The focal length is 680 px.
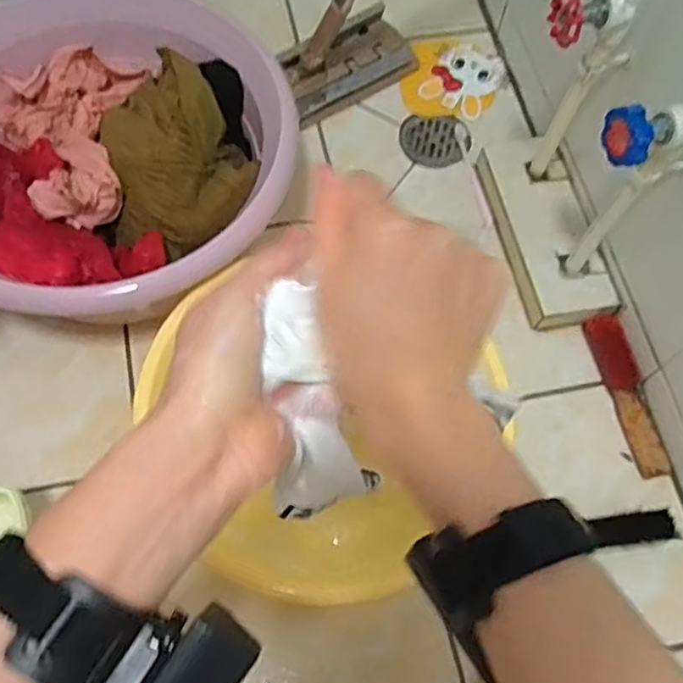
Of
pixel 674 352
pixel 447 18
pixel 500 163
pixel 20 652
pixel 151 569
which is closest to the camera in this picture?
pixel 20 652

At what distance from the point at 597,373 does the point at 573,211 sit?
221 mm

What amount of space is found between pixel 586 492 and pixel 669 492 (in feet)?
0.358

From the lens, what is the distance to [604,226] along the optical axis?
0.798m

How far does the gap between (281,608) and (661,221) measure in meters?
0.612

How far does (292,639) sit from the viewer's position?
28.52 inches

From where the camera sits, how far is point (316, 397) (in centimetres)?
30.6

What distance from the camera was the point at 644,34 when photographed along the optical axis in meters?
0.753

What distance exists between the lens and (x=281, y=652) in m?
0.722

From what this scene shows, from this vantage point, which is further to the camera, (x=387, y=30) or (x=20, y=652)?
(x=387, y=30)

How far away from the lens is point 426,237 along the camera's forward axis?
27.7 centimetres

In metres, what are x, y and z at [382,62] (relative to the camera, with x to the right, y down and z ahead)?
(0.062, -0.428, 1.072)

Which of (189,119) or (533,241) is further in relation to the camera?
(533,241)

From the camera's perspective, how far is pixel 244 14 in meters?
1.119

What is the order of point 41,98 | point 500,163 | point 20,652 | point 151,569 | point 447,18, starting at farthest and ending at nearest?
point 447,18 → point 500,163 → point 41,98 → point 151,569 → point 20,652

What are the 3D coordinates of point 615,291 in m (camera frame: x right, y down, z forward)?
(0.351, -0.064, 0.888)

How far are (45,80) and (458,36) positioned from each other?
63.5 cm

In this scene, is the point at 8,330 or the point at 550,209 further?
the point at 550,209

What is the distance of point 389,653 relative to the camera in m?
0.729

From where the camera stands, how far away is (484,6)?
3.744 ft

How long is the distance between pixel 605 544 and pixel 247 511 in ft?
1.350

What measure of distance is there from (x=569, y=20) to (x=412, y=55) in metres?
0.442

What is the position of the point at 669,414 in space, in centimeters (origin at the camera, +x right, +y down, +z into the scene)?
(39.2, 8.9, 82.2)
